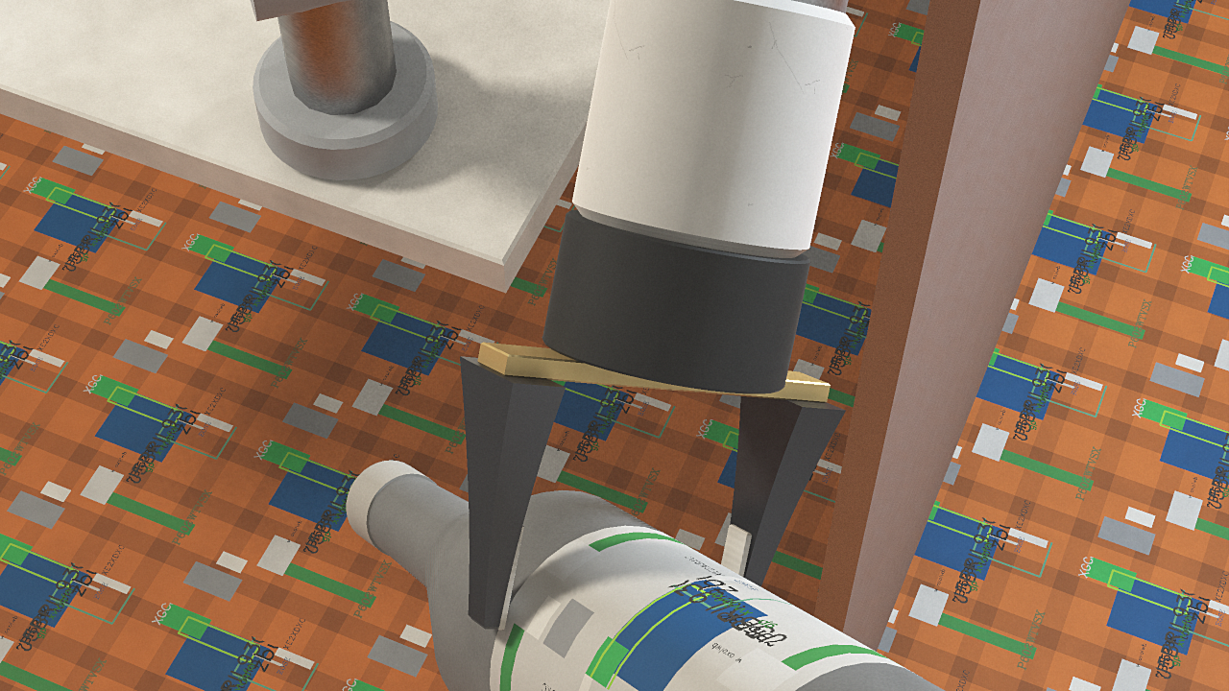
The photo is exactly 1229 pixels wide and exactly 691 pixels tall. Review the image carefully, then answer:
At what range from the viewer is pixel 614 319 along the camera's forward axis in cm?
53.2

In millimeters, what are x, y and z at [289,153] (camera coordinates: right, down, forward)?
(-183, -108, 1126)

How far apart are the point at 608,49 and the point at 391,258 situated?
1.44 m

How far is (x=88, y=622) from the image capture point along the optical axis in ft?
5.72

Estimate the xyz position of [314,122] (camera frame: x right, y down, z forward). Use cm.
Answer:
(-16.7, -12.4, 111.6)

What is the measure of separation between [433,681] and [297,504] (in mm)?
219

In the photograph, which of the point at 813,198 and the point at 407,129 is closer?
the point at 813,198

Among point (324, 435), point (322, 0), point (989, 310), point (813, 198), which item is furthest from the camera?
point (324, 435)

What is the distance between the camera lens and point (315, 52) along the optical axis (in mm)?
1078

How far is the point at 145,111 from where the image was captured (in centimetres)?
116.6

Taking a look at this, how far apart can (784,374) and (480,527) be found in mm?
94

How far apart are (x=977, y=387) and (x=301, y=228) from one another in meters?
0.68

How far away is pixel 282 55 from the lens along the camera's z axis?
114.4 cm

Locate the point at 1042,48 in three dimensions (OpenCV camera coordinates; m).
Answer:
(0.254, -0.176, 1.189)

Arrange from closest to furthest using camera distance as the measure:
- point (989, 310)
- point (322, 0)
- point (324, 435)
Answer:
point (322, 0), point (989, 310), point (324, 435)

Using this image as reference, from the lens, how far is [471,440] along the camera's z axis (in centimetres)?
54.6

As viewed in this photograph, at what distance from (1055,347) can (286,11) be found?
1.07 meters

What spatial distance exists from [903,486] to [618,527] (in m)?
0.79

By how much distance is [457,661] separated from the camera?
1.888 ft

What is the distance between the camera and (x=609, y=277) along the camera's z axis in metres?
0.53

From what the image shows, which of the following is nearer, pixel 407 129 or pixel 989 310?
pixel 407 129

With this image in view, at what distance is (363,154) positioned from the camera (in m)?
1.12
